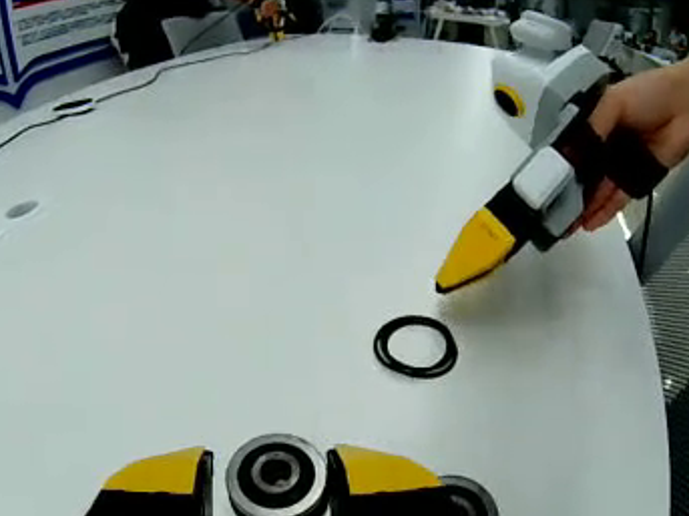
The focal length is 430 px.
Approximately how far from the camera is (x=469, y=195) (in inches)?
15.59

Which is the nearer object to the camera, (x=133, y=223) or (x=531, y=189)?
(x=531, y=189)

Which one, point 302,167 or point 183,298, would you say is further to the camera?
point 302,167

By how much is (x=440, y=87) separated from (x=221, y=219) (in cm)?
59.7

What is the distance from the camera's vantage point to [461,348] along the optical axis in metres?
0.24

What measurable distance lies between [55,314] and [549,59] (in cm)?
38.3

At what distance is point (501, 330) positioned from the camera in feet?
0.83

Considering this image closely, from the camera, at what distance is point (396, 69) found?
0.92 m

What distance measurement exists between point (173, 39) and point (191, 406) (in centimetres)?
141.2

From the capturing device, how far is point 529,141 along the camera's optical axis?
0.917 ft

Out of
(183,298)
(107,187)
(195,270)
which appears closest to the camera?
(183,298)

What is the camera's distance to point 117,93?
0.82 meters

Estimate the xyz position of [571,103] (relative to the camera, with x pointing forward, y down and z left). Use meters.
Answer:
(0.221, -0.091, -0.142)

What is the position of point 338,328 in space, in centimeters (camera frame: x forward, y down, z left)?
(25.2, 4.2, 0.3)

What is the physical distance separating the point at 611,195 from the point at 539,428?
15.4 cm

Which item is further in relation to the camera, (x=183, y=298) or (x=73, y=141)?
(x=73, y=141)

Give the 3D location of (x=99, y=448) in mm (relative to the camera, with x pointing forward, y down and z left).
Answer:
(170, 97, 117)

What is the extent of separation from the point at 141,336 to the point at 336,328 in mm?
120

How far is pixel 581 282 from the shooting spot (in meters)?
0.29

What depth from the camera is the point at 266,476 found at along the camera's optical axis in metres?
0.15

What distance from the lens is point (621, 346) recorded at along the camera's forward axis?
23.9cm

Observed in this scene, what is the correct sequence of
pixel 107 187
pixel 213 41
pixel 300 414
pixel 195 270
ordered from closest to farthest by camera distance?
pixel 300 414 → pixel 195 270 → pixel 107 187 → pixel 213 41

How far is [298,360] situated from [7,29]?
7.698 feet
